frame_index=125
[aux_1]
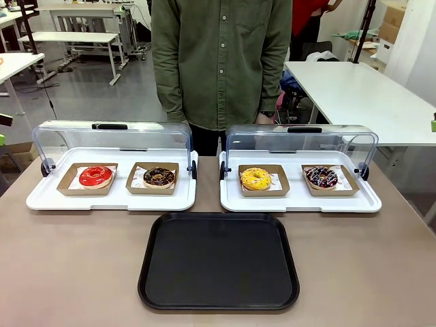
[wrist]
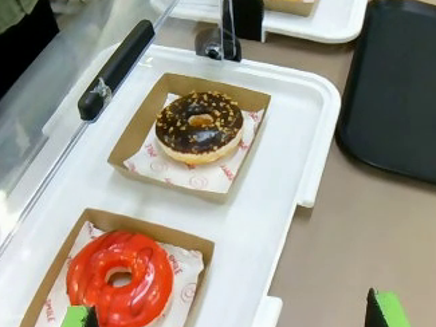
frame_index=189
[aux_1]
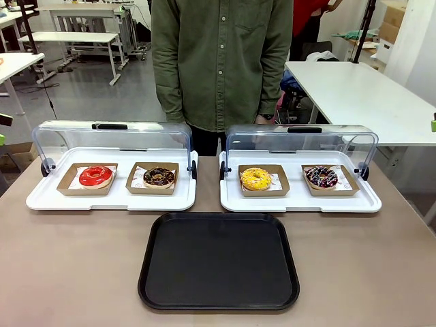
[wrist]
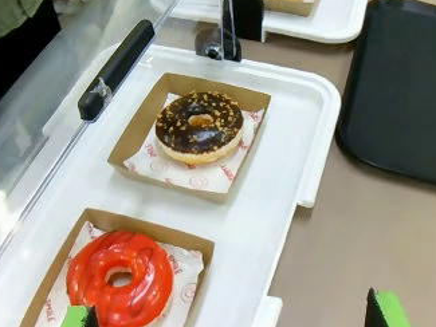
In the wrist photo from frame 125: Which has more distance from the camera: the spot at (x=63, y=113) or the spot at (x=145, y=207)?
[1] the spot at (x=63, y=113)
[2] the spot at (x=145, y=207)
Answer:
2
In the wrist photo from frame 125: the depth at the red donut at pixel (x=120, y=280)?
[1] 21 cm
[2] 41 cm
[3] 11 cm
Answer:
2
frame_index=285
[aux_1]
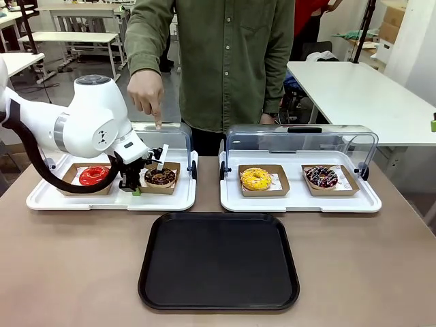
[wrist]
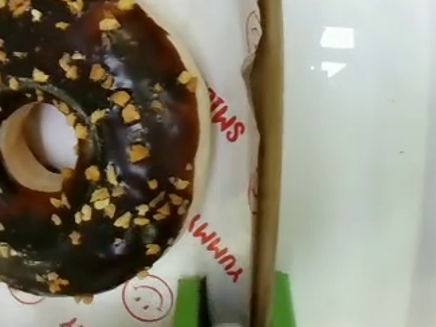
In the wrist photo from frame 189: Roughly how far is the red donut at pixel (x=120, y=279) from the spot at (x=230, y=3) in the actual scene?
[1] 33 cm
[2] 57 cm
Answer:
1
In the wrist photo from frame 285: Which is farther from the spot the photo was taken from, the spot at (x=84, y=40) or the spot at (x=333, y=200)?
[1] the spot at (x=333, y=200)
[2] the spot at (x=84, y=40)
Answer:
1
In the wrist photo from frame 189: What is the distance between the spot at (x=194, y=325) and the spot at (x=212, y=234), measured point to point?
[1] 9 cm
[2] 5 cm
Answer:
1
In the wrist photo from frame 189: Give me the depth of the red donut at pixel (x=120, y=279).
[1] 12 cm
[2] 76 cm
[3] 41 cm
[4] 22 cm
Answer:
3
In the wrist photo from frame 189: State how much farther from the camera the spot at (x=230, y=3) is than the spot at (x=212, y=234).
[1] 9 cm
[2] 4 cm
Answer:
1
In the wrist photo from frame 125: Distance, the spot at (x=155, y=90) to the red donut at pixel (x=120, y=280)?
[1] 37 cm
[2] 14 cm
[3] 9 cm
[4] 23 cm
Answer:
4
